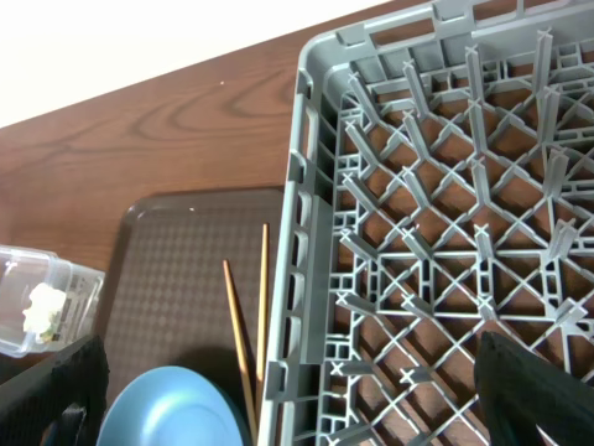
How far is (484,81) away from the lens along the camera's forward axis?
0.407m

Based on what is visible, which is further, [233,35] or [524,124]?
[233,35]

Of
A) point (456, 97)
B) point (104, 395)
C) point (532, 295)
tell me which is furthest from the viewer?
point (456, 97)

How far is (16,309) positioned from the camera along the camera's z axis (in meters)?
0.671

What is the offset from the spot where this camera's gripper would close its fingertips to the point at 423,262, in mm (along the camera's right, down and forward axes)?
(119, 2, 280)

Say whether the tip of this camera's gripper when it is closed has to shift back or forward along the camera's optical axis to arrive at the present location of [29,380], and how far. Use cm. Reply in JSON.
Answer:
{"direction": "back", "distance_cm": 2.5}

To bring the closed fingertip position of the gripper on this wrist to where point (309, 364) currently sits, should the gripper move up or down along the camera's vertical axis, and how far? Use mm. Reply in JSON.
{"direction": "down", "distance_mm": 97}

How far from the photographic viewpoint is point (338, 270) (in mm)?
419

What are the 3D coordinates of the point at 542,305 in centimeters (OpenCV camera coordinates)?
(20.0, 6.7, 32.7)

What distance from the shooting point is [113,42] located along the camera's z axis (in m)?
0.630

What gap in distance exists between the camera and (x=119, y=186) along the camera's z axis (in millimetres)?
646

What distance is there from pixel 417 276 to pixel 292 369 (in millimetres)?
143

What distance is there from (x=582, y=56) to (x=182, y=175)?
49.0 centimetres

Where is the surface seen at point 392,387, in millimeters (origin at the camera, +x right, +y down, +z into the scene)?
(87, 149, 364)

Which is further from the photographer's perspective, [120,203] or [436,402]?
[120,203]

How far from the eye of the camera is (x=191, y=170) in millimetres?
580

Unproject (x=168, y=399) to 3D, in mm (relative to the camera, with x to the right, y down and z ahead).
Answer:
(-145, 199, 452)

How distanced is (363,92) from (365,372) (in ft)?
0.865

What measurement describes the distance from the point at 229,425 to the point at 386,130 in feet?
1.174

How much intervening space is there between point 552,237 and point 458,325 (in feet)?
0.354

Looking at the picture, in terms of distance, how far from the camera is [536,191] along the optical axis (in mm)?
357

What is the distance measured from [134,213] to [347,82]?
1.197ft

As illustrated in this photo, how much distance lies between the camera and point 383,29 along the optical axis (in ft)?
1.267

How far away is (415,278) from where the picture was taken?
0.379 meters

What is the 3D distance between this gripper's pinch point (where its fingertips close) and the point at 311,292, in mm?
288

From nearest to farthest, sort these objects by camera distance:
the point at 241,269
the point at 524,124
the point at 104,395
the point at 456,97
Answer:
1. the point at 104,395
2. the point at 524,124
3. the point at 456,97
4. the point at 241,269

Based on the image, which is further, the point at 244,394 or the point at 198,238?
the point at 198,238
